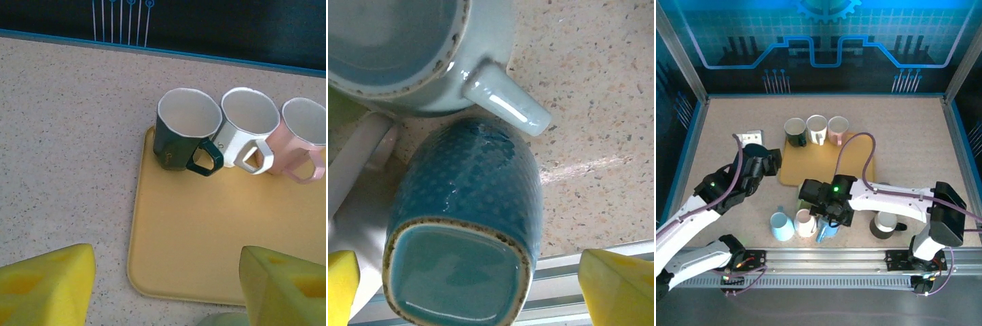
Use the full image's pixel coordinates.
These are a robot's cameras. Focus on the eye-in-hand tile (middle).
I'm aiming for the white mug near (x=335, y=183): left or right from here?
left
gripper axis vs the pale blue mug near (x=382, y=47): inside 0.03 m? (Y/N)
N
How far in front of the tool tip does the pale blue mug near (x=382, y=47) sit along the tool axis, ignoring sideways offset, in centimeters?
0.9 cm
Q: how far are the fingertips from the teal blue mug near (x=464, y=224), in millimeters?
21 mm
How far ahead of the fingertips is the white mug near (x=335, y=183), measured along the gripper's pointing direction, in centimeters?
3.3 cm
